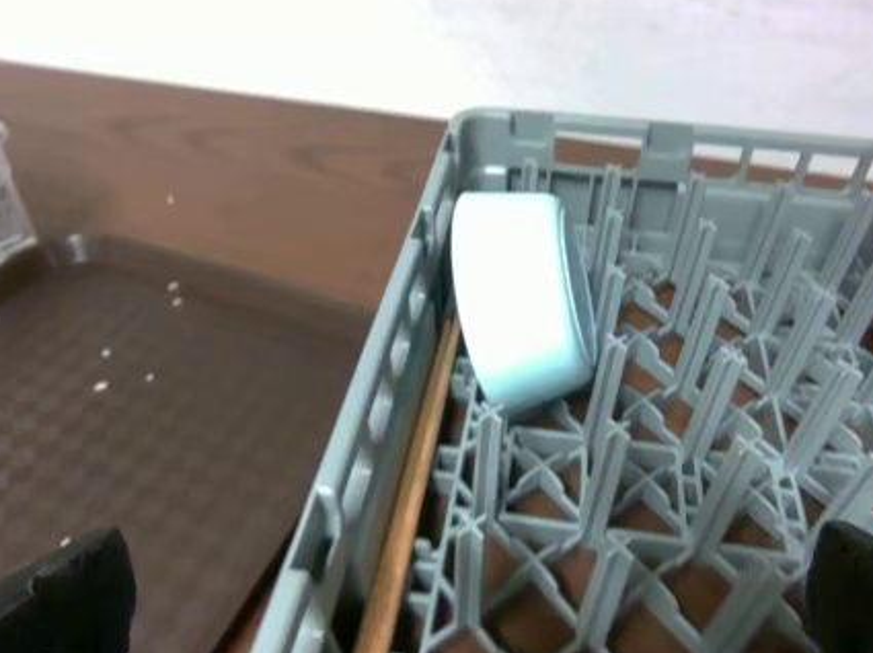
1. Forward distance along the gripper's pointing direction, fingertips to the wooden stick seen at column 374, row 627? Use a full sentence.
The forward offset of the wooden stick seen at column 374, row 627 from the gripper's fingertips along the tool axis is 5 inches.
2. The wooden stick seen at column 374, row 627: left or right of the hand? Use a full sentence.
To center on the wooden stick seen at column 374, row 627, the arm must translate left.
